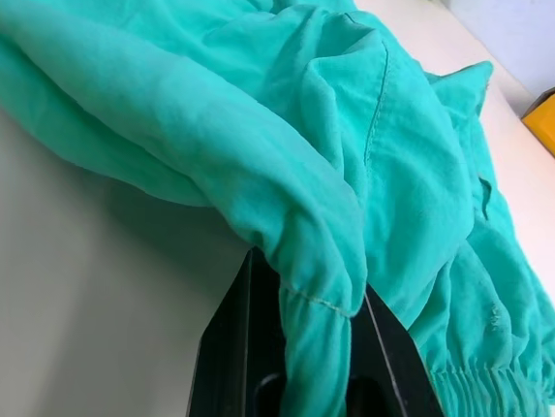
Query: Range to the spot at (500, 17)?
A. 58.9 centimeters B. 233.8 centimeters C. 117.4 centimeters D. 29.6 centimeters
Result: A
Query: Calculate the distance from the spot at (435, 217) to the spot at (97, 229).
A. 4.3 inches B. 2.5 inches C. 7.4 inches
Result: A
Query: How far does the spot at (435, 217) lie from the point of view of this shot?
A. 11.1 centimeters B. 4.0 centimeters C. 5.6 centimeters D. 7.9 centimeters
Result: A
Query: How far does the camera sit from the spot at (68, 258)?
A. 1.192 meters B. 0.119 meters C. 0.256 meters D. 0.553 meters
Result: B
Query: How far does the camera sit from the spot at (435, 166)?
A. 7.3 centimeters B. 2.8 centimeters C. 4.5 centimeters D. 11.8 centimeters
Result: D
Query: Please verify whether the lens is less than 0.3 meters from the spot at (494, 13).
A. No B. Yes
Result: A
